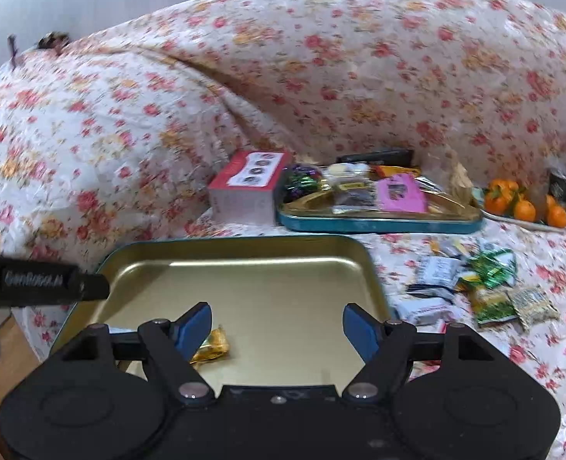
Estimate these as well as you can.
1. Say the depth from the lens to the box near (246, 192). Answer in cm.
40
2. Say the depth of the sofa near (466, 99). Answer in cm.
37
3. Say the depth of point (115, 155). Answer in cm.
31
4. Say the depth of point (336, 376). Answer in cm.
21
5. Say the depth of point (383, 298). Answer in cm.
23
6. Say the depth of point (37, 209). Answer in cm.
22
